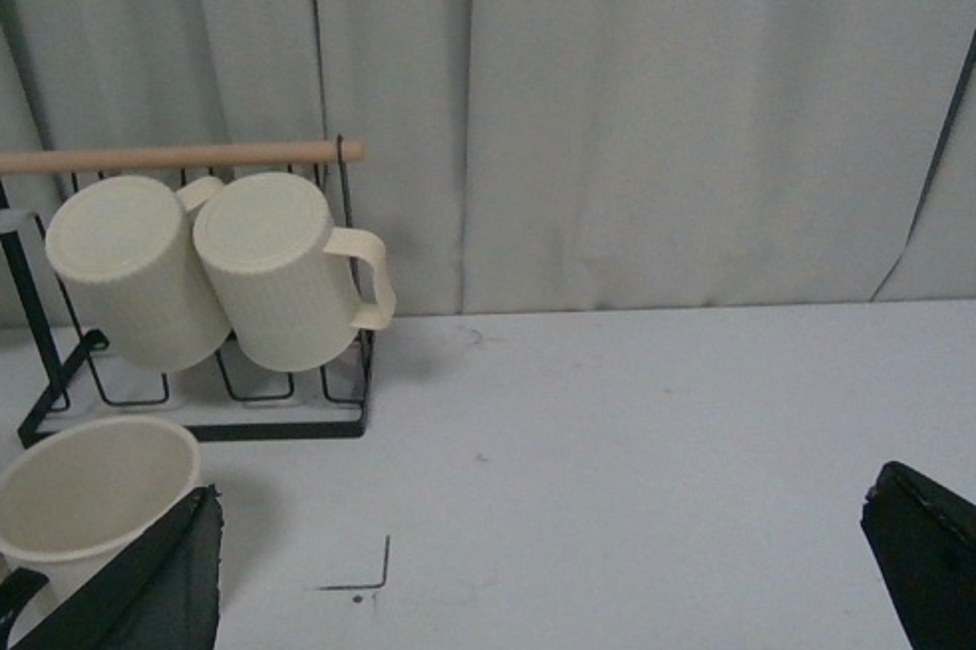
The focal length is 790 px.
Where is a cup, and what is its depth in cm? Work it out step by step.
Pixel: (273, 249)
Edges: (256, 176), (339, 352)
Span in pixels = √((339 − 256)² + (352 − 176)²) = 195 px
Actual span ≈ 11.2 cm
Depth = focal length × actual span ÷ span in pixels = 790 × 11.2 ÷ 195 = 45.4 cm
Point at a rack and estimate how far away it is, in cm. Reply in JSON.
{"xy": [317, 404], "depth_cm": 53.0}
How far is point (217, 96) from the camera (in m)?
0.52
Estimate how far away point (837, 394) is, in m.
0.54
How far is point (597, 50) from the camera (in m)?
0.50
